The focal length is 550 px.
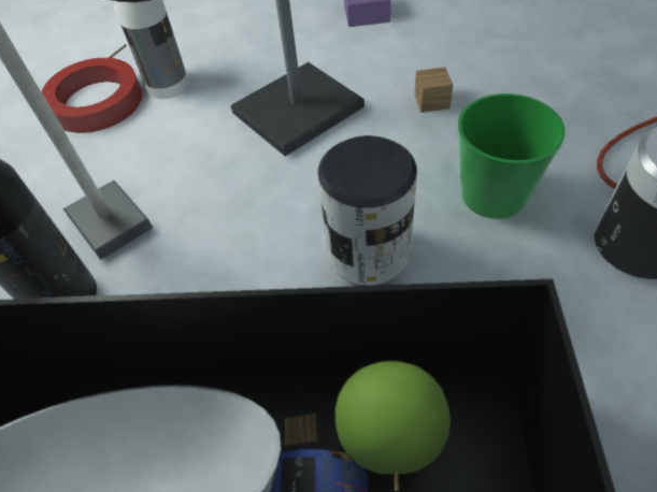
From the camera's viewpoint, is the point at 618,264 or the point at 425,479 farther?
the point at 618,264

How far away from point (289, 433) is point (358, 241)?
0.15 meters

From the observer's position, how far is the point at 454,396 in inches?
16.06

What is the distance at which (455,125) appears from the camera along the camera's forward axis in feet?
1.94

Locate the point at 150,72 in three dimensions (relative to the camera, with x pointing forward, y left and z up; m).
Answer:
(0.622, 0.201, 0.196)

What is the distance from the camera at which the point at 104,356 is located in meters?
0.40

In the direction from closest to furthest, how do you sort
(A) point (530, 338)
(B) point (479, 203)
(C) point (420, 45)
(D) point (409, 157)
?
(A) point (530, 338) < (D) point (409, 157) < (B) point (479, 203) < (C) point (420, 45)

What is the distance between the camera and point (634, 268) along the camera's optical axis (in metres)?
0.45

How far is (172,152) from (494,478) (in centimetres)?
44.1

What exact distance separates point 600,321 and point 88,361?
39.6 cm

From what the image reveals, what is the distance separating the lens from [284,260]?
1.633 feet

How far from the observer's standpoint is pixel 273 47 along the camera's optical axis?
2.295 ft

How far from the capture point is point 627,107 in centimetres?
58.7

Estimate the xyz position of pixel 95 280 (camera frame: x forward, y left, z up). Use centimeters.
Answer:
(49.5, 20.9, -3.1)

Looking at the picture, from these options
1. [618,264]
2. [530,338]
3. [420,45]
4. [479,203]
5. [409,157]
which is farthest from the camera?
[420,45]

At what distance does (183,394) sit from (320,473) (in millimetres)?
110

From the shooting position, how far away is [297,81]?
1.911 feet

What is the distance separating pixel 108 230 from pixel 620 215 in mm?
442

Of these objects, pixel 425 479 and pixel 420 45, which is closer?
pixel 425 479

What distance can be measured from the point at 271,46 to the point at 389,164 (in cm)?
37.1

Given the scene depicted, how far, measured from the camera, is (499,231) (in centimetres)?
50.1

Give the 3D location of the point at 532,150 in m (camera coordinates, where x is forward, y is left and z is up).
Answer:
(0.501, -0.185, 0.086)

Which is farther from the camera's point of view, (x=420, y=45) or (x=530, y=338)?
(x=420, y=45)
